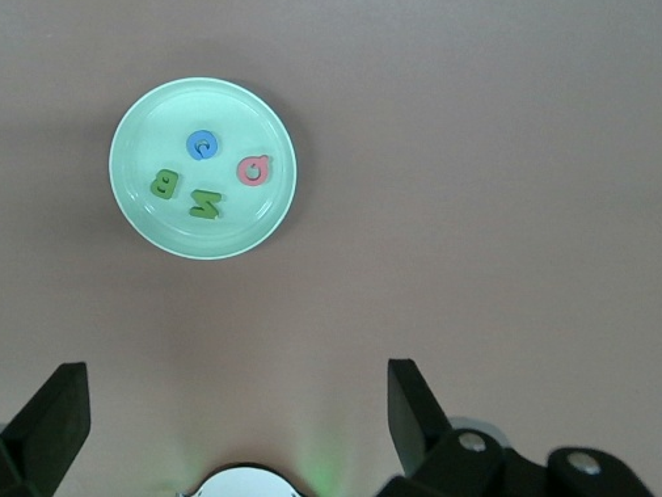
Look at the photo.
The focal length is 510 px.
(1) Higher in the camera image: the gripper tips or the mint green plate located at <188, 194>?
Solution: The mint green plate located at <188, 194>
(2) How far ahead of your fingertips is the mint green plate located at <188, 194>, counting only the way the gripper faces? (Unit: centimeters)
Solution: ~41 cm
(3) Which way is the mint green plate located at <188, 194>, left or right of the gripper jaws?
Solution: Left
